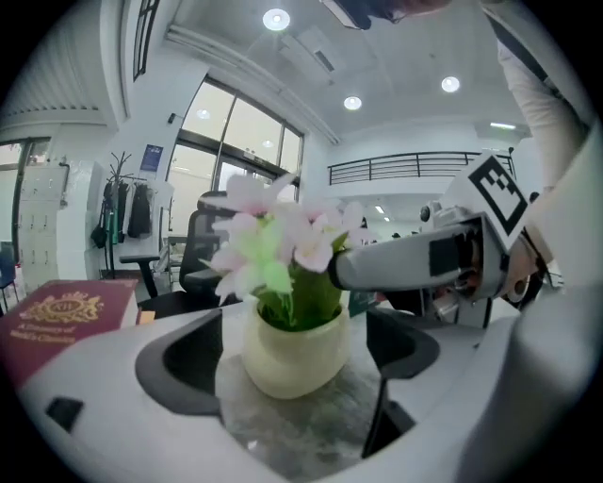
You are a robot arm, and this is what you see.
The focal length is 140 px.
Comparing how far the point at (219,185) and the point at (402,148) are from the camera, the farther is the point at (402,148).
In camera coordinates, the point at (219,130) has a depth of 2.34 meters.
The actual distance between the point at (402,148) and the point at (208,161) is close to 5.17 meters.
The camera sees the point at (363,146) at a depth of 4.05 meters.
Relative to the camera, the point at (301,172) sits at a depth of 4.09 meters.
Depth comparison of the point at (400,183) and the point at (208,161): the farther is the point at (400,183).
